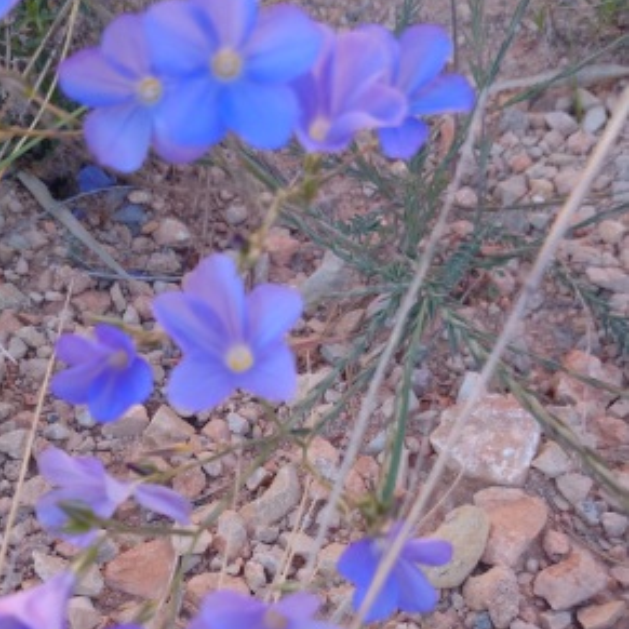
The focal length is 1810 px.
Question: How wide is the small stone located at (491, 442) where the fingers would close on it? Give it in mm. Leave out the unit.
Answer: 27

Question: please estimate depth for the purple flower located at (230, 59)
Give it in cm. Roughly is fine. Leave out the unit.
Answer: 29

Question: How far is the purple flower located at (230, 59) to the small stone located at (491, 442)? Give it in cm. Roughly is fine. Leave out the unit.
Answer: 19

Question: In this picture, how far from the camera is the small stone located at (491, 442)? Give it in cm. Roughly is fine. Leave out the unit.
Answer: 47

